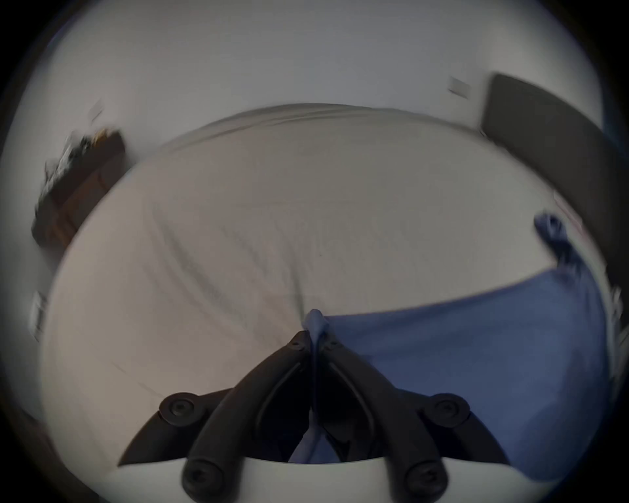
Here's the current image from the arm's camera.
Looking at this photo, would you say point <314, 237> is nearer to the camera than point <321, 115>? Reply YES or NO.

YES

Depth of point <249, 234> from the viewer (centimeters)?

19.0

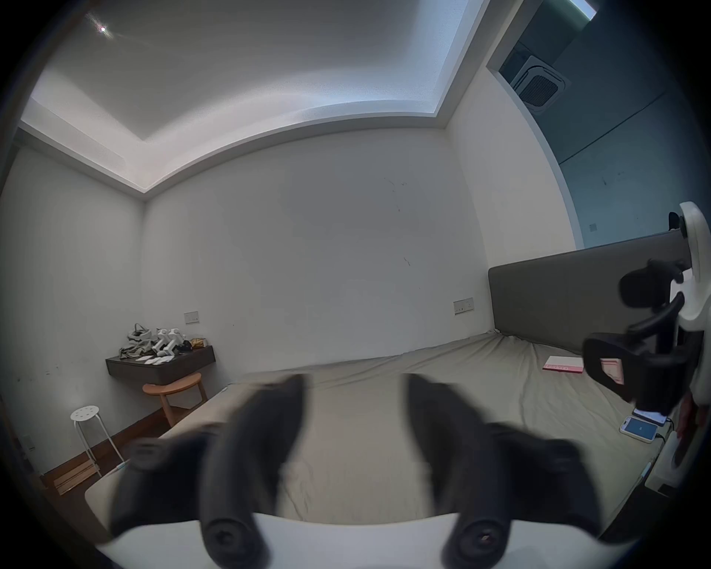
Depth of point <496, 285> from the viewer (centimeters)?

133.2

